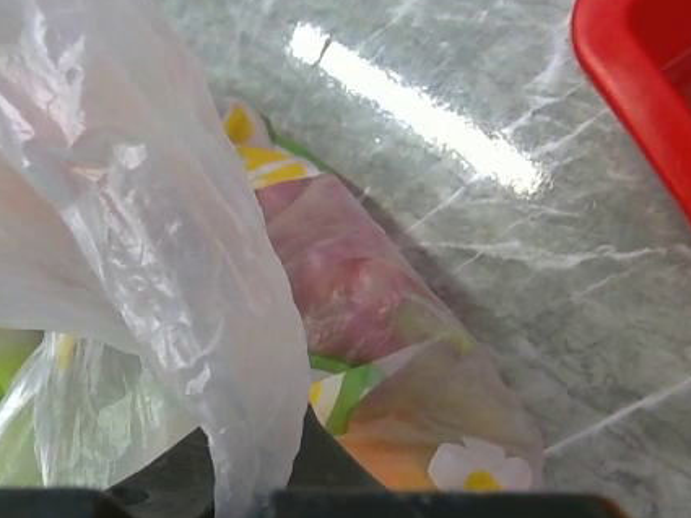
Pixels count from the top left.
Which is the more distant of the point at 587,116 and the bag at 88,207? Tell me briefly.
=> The point at 587,116 is more distant.
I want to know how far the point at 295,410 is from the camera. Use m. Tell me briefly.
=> Its depth is about 0.108 metres.
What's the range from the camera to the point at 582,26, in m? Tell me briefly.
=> That's 0.178 metres.
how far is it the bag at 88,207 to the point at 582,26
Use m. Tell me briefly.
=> roughly 0.139 metres
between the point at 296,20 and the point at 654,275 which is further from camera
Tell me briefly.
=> The point at 296,20 is more distant.
